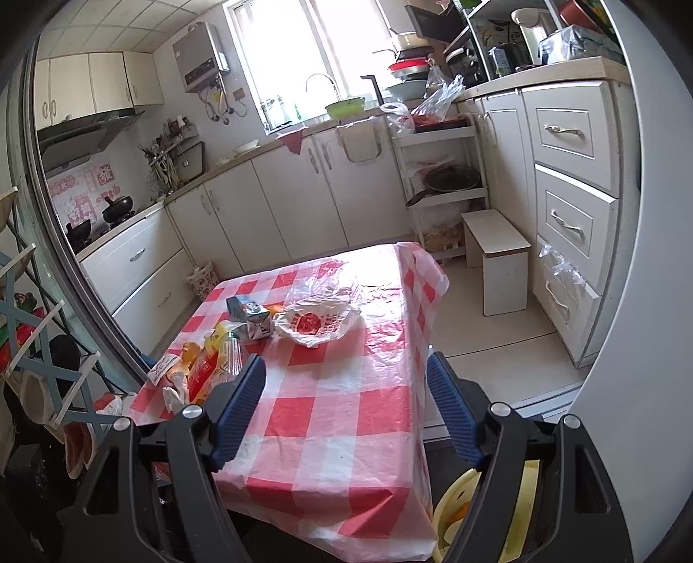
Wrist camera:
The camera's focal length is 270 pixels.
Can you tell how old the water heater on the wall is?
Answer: No, I can't tell its age from the photo.
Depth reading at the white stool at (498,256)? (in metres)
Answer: 0.732m
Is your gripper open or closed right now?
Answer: My gripper is open, with a wide gap between its fingers.
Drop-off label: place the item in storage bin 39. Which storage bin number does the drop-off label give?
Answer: Bin 39
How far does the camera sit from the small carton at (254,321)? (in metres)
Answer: 0.398m
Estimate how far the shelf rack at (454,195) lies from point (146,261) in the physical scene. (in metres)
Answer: 1.693m
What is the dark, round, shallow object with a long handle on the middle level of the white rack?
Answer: It's a frying pan.
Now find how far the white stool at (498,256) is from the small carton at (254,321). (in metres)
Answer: 0.722m
